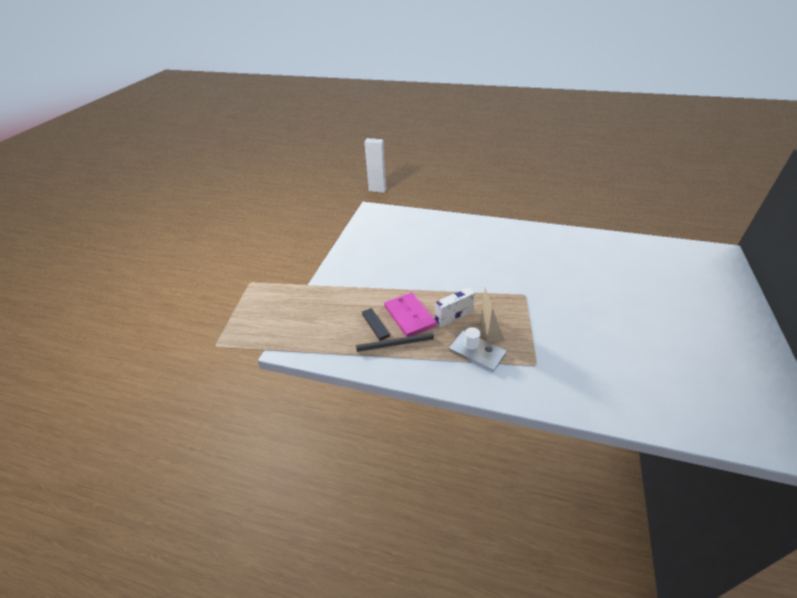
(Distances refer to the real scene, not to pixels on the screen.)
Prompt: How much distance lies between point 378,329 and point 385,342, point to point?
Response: 1.7 inches

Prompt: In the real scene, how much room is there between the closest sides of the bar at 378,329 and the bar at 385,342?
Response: 0.4 inches

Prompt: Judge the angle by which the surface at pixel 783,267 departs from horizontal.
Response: 90°

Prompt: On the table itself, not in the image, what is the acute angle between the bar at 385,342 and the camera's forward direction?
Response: 81°

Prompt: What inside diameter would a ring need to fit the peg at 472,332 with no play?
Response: 1.2 inches

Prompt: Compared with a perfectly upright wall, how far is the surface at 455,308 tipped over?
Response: 1°

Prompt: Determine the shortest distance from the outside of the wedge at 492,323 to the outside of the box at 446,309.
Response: 1.2 inches

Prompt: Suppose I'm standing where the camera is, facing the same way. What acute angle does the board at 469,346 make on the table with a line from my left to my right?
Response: 36°

